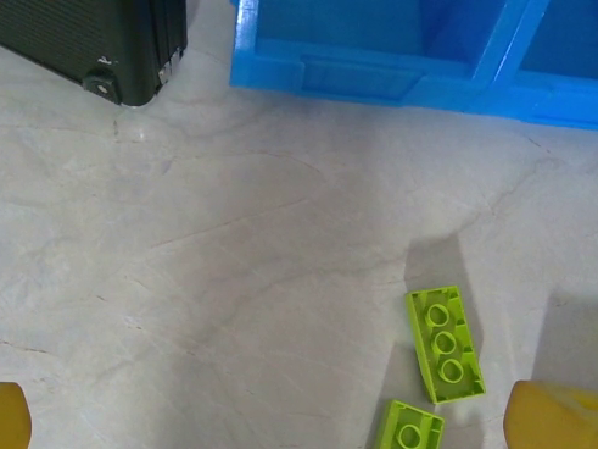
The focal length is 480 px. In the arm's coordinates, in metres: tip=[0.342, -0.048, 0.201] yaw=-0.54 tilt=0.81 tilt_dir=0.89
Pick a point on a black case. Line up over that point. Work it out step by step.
Black case: pixel (62, 7)
Going straight down, the gripper lands at: (216, 404)
Offset right in the image ≈ -0.080 m
Offset up in the image ≈ 0.172 m
Image right, in the arm's axes = (cos(yaw), sin(yaw)) = (cos(-0.54), sin(-0.54)) = (0.858, -0.514)
Image up, in the arm's axes = (-sin(yaw), cos(yaw)) = (0.514, 0.858)
Move = offset right · image right + offset up · image up = -0.080 · (0.858, -0.514) + 0.172 · (0.514, 0.858) = (0.020, 0.189) m
New position = tip + move = (0.342, -0.048) + (0.020, 0.189) = (0.362, 0.141) m
Distance to move = √(0.020² + 0.189²) = 0.190 m
Already lined up (within 0.02 m)? 0.190 ≥ 0.02, so no
